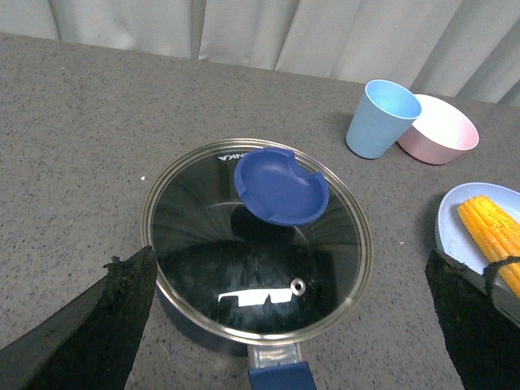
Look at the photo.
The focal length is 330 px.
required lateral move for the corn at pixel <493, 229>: Right
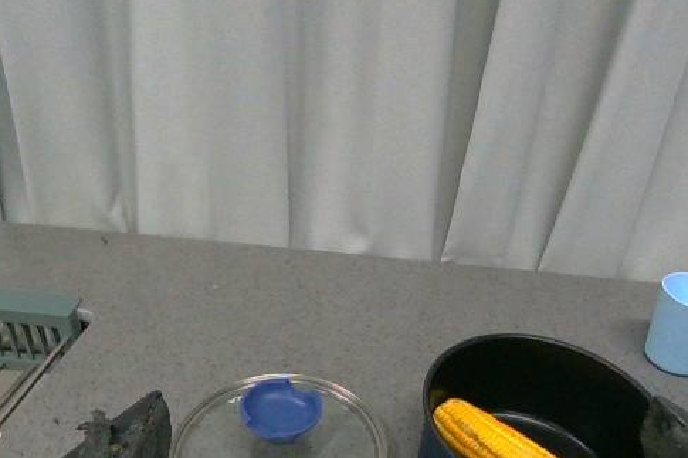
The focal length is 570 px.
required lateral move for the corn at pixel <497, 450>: Right
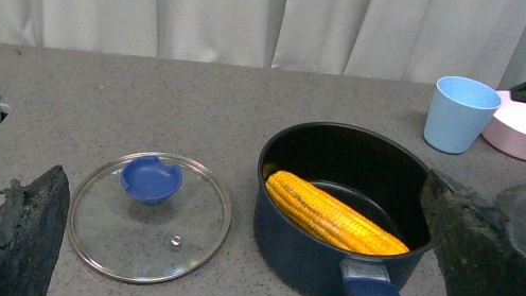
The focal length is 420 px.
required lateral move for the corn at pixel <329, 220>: Right
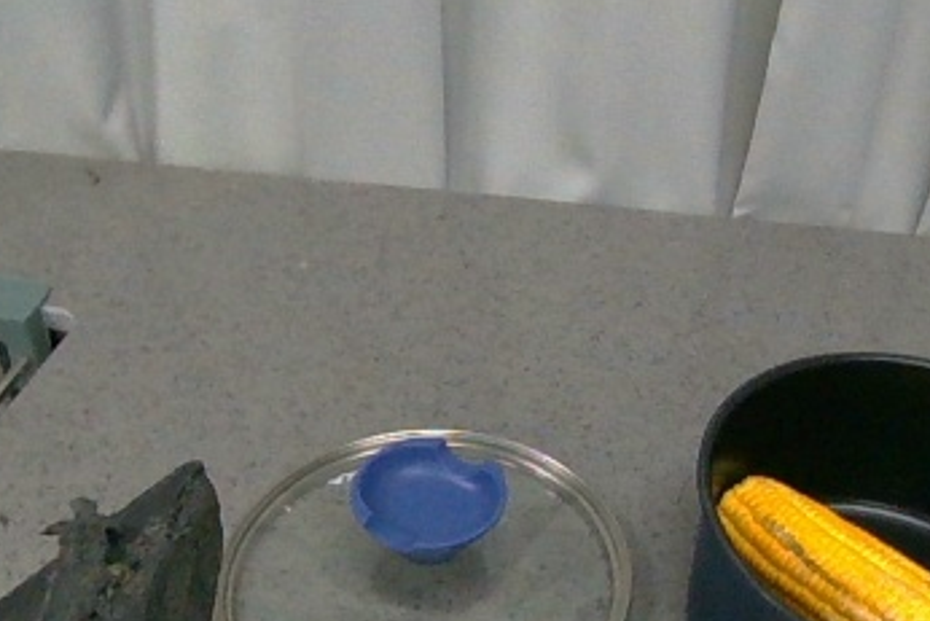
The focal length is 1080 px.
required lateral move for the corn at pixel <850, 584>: Right
